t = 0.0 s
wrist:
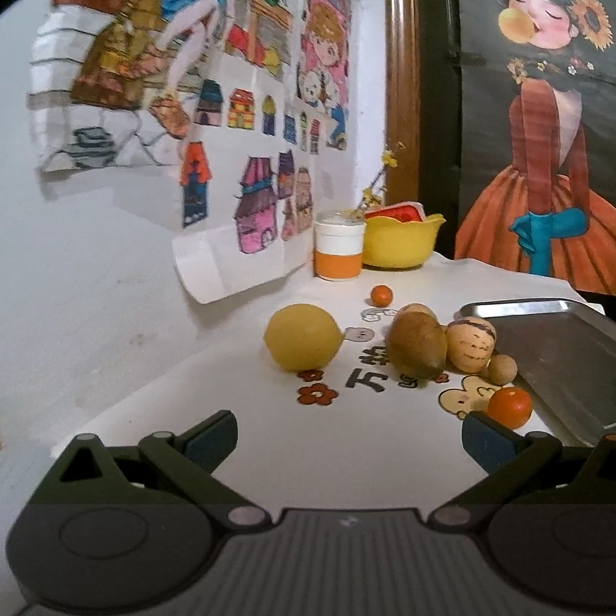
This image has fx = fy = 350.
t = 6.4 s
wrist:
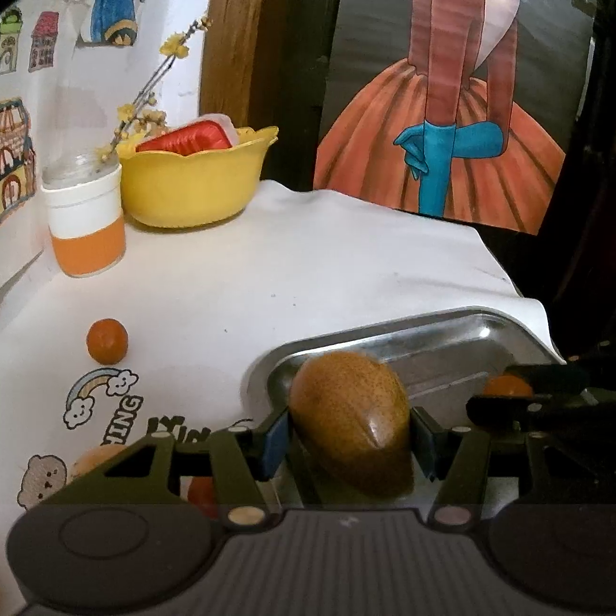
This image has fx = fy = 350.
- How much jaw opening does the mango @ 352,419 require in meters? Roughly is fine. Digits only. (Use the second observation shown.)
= 0.04
